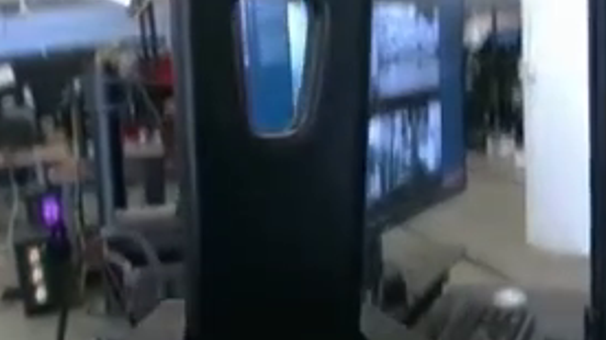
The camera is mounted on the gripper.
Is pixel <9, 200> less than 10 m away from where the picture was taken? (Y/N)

Y

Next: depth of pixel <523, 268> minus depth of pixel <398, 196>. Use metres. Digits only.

2.37

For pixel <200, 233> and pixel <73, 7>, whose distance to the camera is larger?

pixel <73, 7>

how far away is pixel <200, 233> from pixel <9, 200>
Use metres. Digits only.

5.18

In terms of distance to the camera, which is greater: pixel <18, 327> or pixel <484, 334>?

pixel <18, 327>

